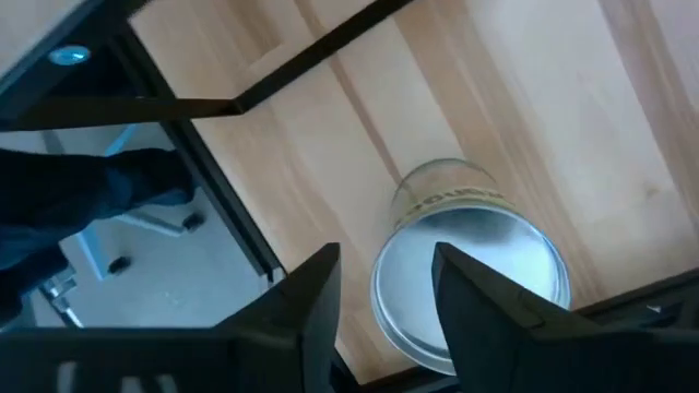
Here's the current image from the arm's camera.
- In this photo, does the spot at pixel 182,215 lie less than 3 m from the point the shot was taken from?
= yes
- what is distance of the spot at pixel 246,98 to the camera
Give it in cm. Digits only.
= 22.2
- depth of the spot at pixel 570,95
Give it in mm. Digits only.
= 189
